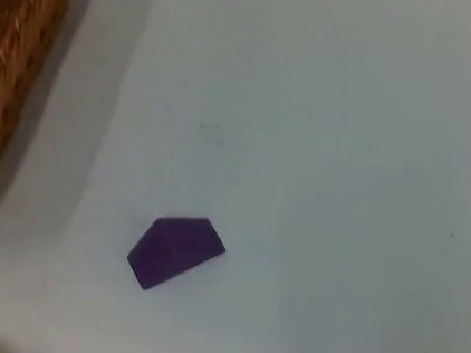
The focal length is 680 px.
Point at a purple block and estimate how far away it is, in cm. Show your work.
Location: (176, 253)
Opposite edges: (130, 265), (212, 225)
Span in pixels = √((212 - 130)² + (265 - 225)²) = 91 px
True span ≈ 5.9 cm
Depth = focal length · true span / span in pixels = 680 · 5.9 / 91 = 44.1 cm
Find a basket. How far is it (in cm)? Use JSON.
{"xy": [8, 66], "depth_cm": 44.3}
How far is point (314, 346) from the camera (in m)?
0.42
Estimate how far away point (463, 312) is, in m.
0.43
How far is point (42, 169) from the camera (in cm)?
47.7
